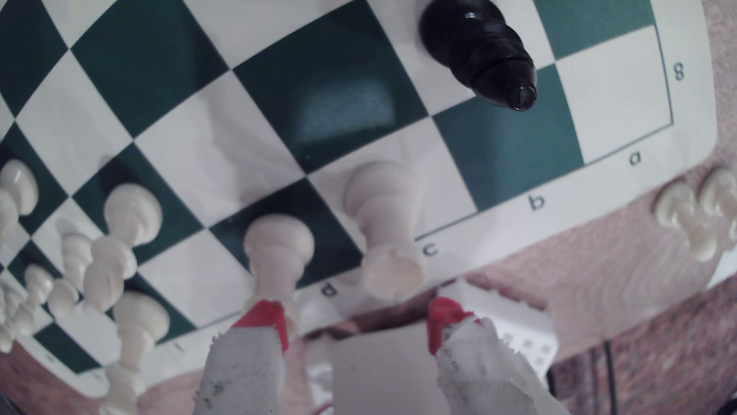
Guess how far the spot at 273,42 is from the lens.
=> 10.2 cm, roughly.
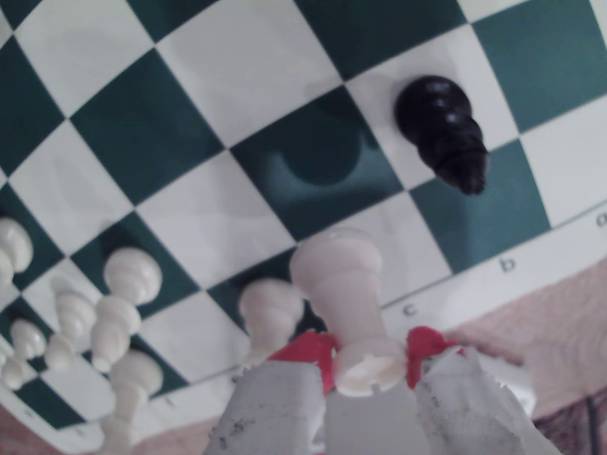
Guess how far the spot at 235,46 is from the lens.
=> 12.4 cm, roughly.
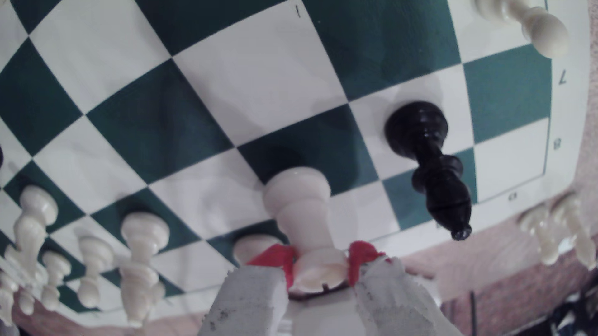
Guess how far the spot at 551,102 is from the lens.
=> 11.5 cm, roughly.
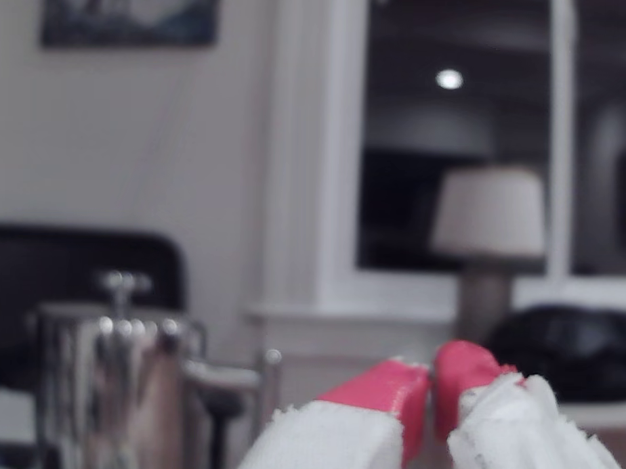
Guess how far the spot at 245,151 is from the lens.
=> 169.4 cm, roughly.
